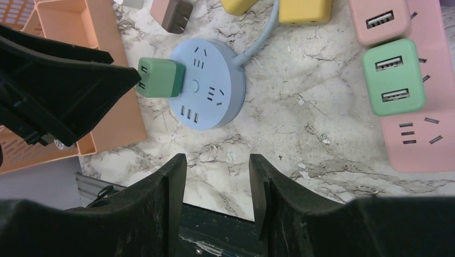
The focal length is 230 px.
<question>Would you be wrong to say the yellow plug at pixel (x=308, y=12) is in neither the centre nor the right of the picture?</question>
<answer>Yes</answer>
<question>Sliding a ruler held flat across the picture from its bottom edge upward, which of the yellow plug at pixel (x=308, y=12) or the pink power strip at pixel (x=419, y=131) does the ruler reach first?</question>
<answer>The pink power strip</answer>
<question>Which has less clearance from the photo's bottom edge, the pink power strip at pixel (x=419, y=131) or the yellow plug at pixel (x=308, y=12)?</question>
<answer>The pink power strip</answer>
